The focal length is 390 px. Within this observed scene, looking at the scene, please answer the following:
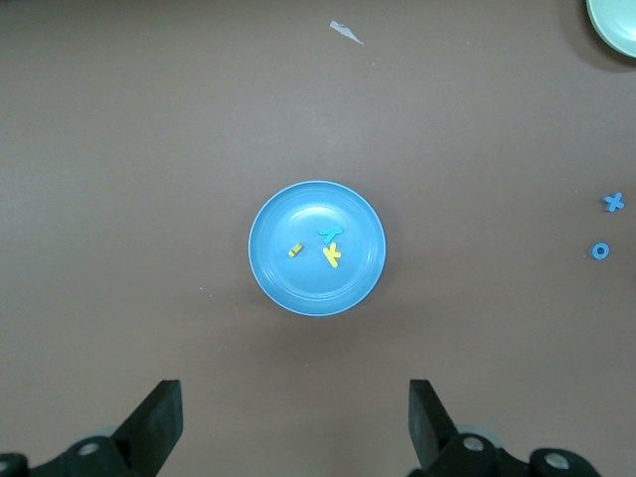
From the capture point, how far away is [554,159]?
56.2cm

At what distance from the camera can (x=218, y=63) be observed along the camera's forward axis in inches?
21.51

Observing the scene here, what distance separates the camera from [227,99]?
55.2 cm

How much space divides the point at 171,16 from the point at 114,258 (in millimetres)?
361

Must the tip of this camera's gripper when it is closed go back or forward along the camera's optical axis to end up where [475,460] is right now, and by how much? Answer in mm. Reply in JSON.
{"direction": "back", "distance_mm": 67}

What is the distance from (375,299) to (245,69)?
0.387m

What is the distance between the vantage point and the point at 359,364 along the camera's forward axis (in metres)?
0.599

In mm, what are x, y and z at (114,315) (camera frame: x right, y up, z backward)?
(-319, -112, -591)

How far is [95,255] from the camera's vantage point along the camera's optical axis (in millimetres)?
580

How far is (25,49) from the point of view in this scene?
545mm

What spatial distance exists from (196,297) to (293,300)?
0.151m

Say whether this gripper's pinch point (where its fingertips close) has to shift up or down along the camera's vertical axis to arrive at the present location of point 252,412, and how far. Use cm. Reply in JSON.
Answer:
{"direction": "down", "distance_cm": 20.8}

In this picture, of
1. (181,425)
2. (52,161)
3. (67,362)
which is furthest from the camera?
(67,362)

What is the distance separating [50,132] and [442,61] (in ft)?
1.897

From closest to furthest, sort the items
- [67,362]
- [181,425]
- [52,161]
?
1. [181,425]
2. [52,161]
3. [67,362]

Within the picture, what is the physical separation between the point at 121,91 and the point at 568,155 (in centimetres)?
65.8

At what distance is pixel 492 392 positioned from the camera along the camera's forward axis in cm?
60.4

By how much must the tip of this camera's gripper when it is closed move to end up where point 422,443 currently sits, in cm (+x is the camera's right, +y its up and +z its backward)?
(4.5, -0.6, 3.4)

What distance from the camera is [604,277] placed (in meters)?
0.583

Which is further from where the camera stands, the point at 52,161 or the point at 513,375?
the point at 513,375

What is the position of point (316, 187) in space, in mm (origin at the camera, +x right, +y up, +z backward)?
(-7, 79, -550)

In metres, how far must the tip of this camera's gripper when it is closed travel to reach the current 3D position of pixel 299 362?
0.453

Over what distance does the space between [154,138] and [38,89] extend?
0.587 ft

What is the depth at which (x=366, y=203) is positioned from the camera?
0.544 meters

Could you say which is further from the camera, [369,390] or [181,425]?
[369,390]

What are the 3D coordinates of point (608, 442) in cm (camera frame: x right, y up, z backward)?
(46.1, -32.0, -61.4)
